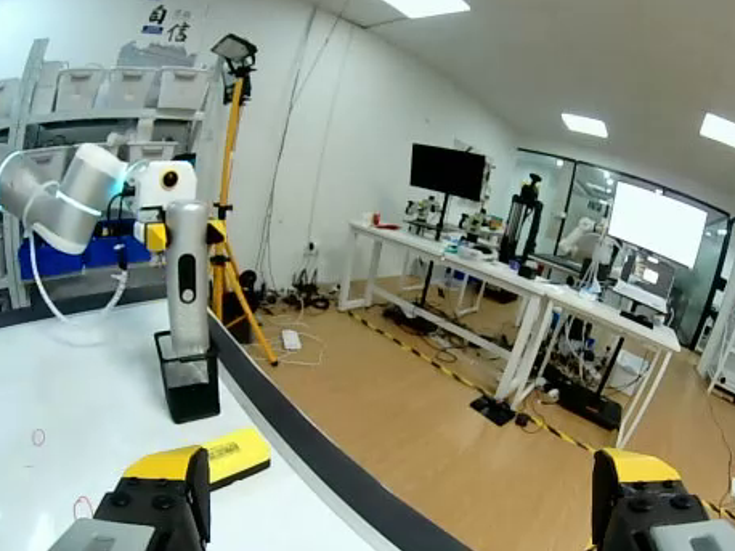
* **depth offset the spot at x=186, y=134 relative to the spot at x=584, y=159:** -2.71 metres
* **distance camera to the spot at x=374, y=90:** 3.05 metres
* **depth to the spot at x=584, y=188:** 4.65 metres
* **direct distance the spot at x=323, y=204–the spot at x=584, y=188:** 4.35 metres
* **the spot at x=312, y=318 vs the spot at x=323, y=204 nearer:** the spot at x=312, y=318
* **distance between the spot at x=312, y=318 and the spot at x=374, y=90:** 2.29 metres
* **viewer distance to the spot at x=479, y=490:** 1.16 metres
